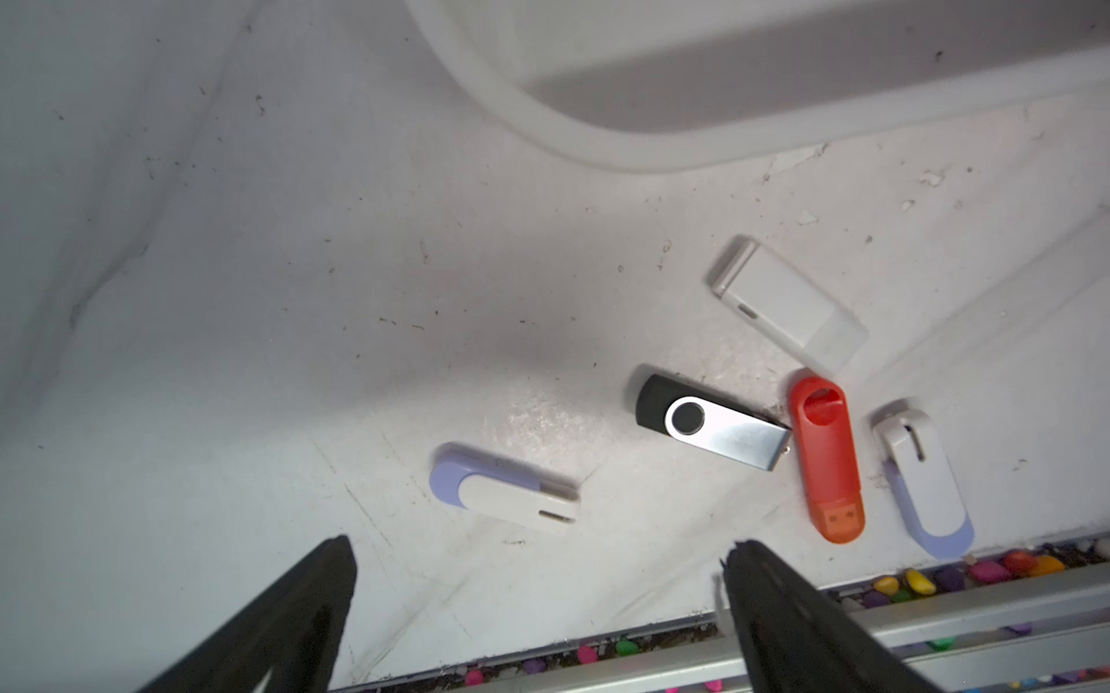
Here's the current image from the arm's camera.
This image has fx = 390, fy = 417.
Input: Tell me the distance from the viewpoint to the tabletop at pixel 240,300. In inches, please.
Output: 5.8 inches
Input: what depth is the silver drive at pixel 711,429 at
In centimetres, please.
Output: 14.0 centimetres
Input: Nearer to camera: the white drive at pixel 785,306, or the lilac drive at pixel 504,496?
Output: The white drive
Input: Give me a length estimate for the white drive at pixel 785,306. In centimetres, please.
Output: 5.5 centimetres
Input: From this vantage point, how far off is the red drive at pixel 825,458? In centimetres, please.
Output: 14.3 centimetres
